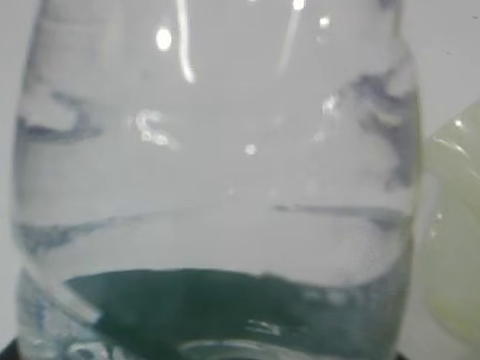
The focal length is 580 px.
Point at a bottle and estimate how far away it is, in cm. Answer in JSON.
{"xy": [281, 166], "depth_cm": 33.6}
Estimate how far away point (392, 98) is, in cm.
37.6
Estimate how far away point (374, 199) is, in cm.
29.5
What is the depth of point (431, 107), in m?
0.341
